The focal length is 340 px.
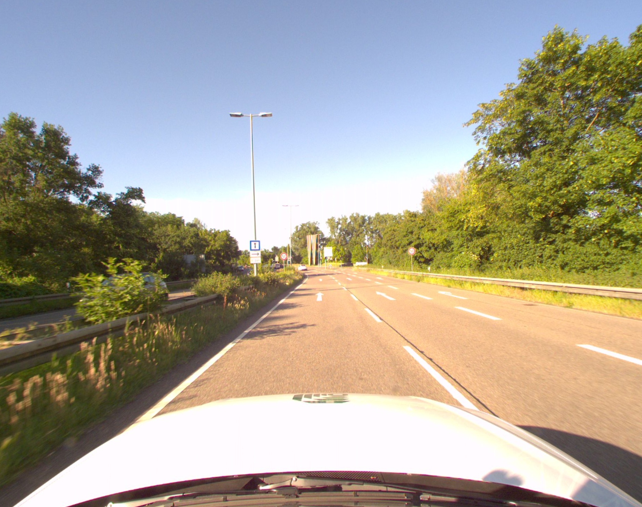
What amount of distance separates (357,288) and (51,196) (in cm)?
2856

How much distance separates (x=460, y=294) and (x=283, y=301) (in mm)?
9042

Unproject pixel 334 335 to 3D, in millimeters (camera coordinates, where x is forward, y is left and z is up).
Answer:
(7488, -282, -1808)

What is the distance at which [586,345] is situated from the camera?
248 inches

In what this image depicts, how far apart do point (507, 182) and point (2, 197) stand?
44846 mm

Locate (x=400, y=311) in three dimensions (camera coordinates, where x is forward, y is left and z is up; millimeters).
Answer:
(11201, -2628, -1907)

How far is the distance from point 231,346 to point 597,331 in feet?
26.3

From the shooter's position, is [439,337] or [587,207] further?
[587,207]

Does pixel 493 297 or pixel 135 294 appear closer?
pixel 135 294

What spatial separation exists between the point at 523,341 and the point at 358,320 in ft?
13.3

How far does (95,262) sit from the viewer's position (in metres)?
34.9

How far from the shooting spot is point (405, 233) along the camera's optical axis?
48505 millimetres

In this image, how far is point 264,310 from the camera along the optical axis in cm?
1208

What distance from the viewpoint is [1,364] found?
11.5ft

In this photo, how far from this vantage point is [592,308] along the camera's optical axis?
1075 cm

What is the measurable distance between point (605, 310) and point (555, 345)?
18.4 feet

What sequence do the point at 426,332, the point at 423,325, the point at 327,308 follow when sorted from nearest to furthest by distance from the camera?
1. the point at 426,332
2. the point at 423,325
3. the point at 327,308

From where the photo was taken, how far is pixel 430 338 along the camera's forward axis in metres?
7.13

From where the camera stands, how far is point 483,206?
109 feet

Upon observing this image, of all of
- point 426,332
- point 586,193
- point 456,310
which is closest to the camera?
point 426,332

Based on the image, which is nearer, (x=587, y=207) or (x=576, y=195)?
(x=587, y=207)

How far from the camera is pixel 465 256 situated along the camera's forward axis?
95.1ft

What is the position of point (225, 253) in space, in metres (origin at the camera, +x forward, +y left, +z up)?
(60.85, 17.33, -0.02)
